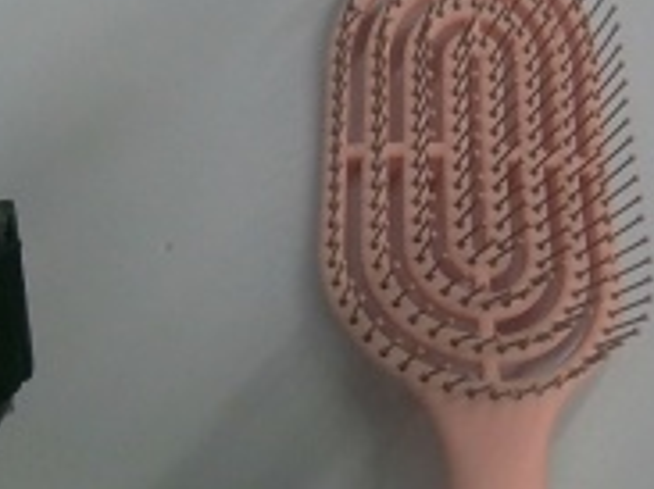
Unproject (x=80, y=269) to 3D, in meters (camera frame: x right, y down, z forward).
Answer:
(-0.059, 0.006, 0.186)

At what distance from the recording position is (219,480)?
176 millimetres

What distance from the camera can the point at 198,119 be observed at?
0.20 meters

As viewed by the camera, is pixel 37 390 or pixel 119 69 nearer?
pixel 37 390

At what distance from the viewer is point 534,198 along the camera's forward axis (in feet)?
0.61

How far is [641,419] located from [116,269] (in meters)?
0.13

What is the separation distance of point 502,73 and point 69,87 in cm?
11.1

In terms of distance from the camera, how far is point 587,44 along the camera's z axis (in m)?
0.20

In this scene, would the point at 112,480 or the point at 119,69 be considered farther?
the point at 119,69

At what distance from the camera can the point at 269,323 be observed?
0.19 meters

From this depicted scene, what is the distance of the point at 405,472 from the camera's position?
17.9 centimetres

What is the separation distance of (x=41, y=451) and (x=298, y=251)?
0.239ft

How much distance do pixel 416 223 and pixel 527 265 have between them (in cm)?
2.7

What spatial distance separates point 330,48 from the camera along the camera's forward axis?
0.657 ft

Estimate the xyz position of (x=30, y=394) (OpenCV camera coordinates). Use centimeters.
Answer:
(-6.7, 3.3, 17.8)

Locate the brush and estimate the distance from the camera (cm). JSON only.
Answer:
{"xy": [484, 194], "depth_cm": 18.5}

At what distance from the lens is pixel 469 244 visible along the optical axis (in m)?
0.18
